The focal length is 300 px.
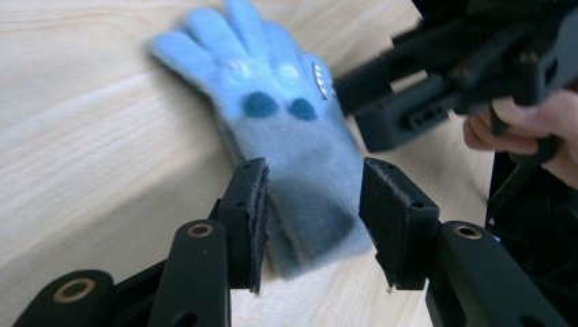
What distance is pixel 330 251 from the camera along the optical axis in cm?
9.8

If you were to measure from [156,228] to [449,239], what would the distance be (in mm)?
91

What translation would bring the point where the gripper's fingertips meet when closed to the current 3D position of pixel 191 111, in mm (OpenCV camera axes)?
(-52, -29, 15)

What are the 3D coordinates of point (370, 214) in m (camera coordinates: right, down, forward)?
(0.024, 0.015, 0.087)

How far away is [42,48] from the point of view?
0.103 metres

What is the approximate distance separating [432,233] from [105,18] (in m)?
0.141

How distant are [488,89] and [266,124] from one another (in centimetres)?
9.2

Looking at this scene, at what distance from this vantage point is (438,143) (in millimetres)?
254

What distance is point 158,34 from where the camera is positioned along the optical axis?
0.131m

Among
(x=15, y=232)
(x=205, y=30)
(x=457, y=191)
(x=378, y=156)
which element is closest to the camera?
(x=15, y=232)

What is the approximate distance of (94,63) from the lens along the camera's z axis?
11.1 cm

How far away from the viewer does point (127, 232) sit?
0.098m

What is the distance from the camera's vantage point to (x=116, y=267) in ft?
0.305

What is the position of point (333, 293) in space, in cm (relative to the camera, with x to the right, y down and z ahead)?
(2.1, 6.1, 13.7)

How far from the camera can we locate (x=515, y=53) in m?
0.120

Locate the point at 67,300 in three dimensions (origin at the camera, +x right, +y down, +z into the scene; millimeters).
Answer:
(-36, 23, 48)

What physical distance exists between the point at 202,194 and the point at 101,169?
3.6 cm

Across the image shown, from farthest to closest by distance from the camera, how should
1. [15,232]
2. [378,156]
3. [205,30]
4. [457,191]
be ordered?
[457,191] > [378,156] > [205,30] > [15,232]

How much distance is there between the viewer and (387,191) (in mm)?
77

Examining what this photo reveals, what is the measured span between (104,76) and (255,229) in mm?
88

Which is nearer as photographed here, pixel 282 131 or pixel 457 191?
pixel 282 131

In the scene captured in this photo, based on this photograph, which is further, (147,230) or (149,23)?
(149,23)

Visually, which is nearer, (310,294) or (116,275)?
(116,275)

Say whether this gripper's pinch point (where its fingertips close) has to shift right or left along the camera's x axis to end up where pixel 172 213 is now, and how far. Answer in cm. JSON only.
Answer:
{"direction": "left", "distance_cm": 5.3}

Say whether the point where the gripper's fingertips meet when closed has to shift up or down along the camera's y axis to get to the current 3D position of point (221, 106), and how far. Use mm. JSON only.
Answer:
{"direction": "up", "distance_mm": 26}

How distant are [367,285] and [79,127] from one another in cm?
14.4

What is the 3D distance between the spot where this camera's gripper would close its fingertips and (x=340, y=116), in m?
0.048
